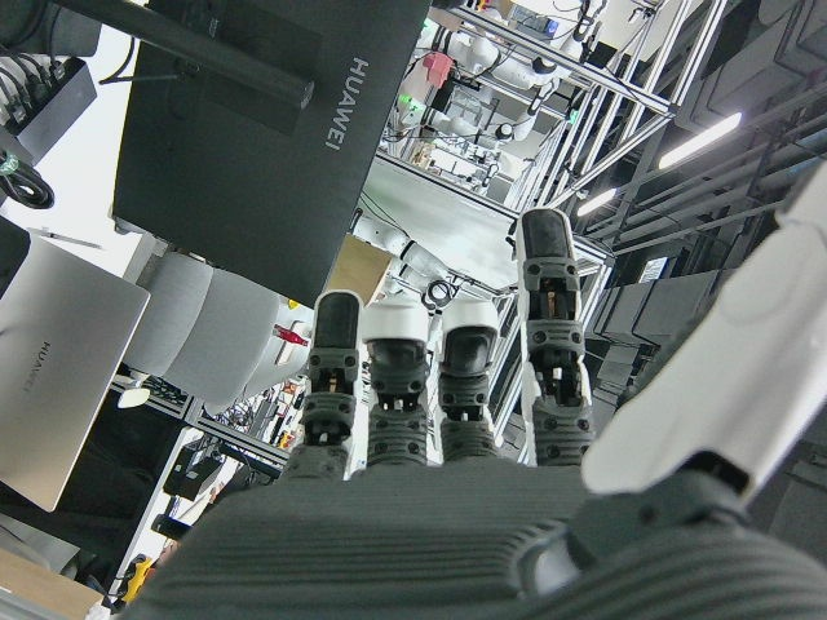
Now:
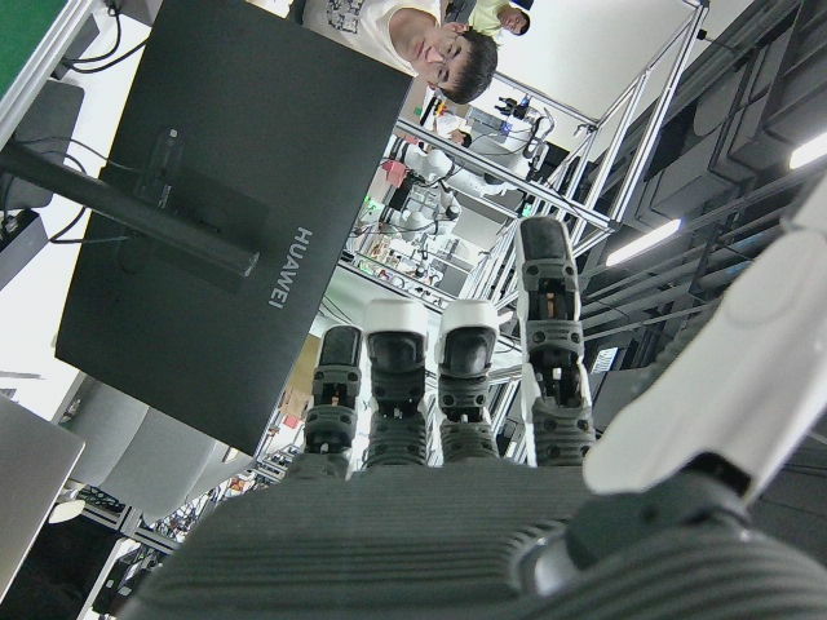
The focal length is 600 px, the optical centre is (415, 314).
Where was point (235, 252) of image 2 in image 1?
[289, 80]
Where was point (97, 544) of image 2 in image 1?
[164, 431]
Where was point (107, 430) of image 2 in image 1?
[165, 324]
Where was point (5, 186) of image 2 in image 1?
[50, 23]
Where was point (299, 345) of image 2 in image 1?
[354, 193]
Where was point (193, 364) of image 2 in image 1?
[250, 214]
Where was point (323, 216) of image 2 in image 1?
[380, 42]
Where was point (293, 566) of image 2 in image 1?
on the gripper
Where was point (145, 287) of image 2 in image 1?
[198, 133]
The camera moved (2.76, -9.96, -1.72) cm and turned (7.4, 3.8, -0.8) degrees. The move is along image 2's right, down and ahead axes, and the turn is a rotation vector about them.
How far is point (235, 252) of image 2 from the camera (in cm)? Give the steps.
In image 1: (289, 80)
Lens distortion: small
Corrected for the turn = (289, 80) rotated by (-7.4, -3.8, 0.8) degrees = (256, 161)
Parallax in y = 161 − 252 = -91 px
Pixels from centre = 161 − 314 = -153 px
Depth = (focal length × move down − pixels from centre × move ahead) ÷ parallax = (600 × (-9.96) − (-153) × (-1.72)) ÷ (-91) = (-5976 − 263.16) ÷ (-91) = -6239.16 ÷ (-91) = 68.6 cm
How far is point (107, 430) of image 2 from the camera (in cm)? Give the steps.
In image 1: (165, 324)
Lens distortion: small
Corrected for the turn = (165, 324) rotated by (-7.4, -3.8, 0.8) degrees = (113, 400)
Parallax in y = 400 − 430 = -30 px
Pixels from centre = 400 − 314 = 86 px
Depth = (focal length × move down − pixels from centre × move ahead) ÷ parallax = (600 × (-9.96) − 86 × (-1.72)) ÷ (-30) = (-5976 − (-147.92)) ÷ (-30) = -5828.08 ÷ (-30) = 194.3 cm
